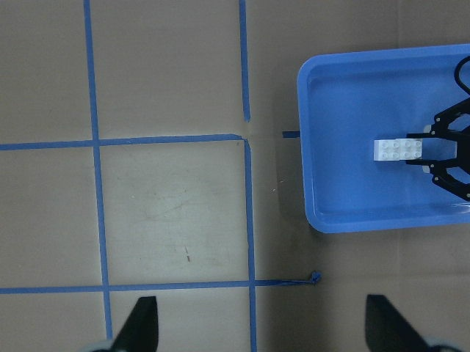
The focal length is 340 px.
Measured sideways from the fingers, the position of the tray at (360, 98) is 18 cm right.
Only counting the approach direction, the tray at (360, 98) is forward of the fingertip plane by 39 cm.
